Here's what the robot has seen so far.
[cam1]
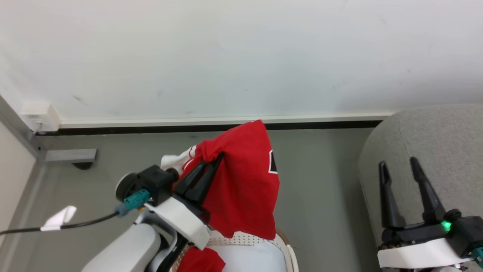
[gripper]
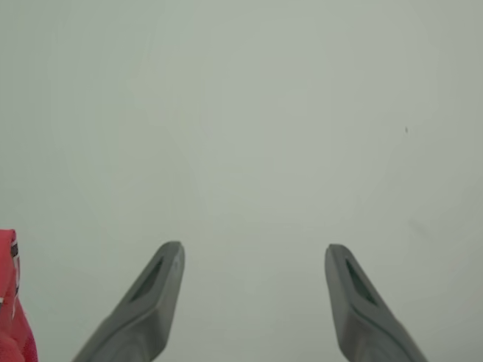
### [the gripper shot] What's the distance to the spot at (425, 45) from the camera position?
0.541 m

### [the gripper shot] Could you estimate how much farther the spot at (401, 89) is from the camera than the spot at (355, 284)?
0.467 m

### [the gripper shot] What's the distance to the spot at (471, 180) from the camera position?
0.548 m

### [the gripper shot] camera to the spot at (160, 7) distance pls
0.630 m

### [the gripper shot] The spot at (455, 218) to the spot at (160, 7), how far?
0.592 m

